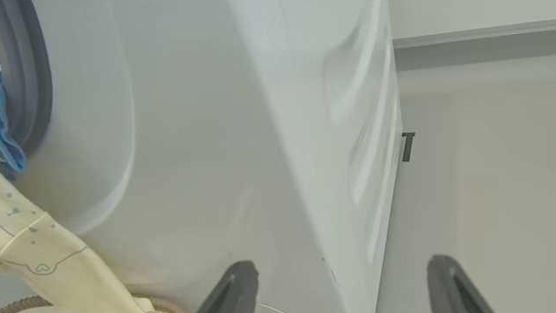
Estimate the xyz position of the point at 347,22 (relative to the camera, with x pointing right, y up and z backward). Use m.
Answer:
(0.065, 0.121, -0.399)

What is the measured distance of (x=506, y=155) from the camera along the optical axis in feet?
2.00

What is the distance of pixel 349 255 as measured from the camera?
1.227 ft

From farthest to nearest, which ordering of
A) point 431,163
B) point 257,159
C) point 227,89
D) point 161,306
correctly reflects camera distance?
point 431,163, point 161,306, point 257,159, point 227,89

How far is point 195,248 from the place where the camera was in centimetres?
36.3

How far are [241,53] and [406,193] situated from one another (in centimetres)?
45.2

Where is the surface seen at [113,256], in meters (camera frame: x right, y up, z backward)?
(-0.149, -0.093, -0.409)

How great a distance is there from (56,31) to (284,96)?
0.14 metres

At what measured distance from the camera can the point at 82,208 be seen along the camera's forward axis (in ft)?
1.31

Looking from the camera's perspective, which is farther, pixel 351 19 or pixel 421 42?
pixel 421 42

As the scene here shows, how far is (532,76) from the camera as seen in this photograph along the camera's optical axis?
2.414ft

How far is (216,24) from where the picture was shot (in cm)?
22.4

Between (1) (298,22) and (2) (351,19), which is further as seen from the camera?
(2) (351,19)

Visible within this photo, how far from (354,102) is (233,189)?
16.7cm

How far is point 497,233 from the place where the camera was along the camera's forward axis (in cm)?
51.0

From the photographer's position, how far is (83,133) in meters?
0.34

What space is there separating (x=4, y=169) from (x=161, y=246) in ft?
0.43

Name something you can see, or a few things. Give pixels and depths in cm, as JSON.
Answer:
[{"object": "washing machine", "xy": [274, 121], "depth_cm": 25.3}]
